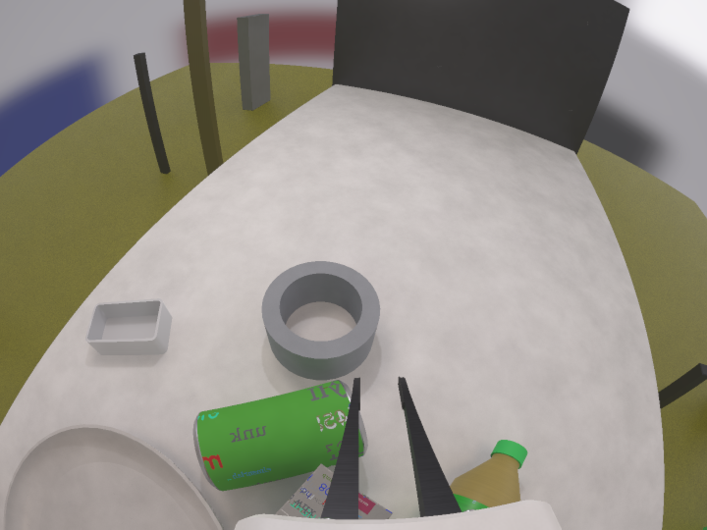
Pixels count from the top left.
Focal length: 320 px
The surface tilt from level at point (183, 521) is 0 deg.
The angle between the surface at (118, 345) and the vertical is 2 deg.
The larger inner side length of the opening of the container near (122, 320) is 9 cm.
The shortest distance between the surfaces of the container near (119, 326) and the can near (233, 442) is 10 cm.
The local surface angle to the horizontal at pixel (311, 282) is 90 deg.
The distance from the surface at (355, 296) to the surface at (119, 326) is 27 cm.
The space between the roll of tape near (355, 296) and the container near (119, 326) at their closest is 11 cm.
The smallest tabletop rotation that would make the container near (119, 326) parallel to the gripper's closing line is 11 deg.
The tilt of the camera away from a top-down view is 43 deg.
